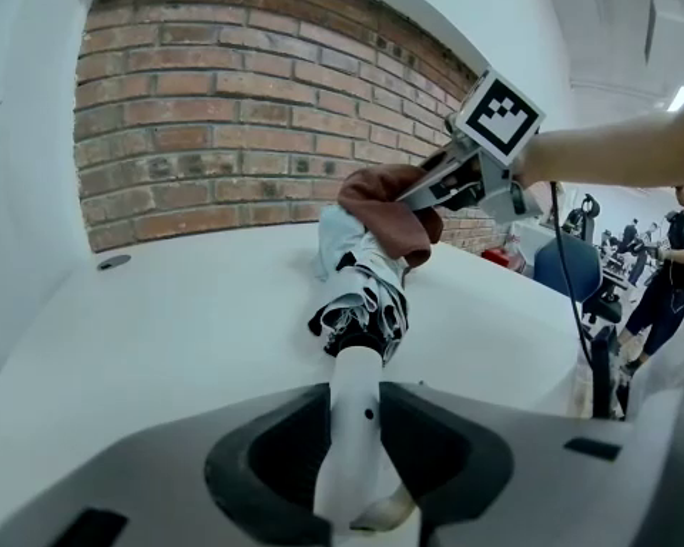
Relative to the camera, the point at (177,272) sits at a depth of 0.283 m.
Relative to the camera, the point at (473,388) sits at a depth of 0.149 m.
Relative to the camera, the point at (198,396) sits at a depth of 0.127 m.
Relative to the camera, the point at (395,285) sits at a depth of 0.165 m.
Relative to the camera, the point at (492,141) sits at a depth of 0.152 m.
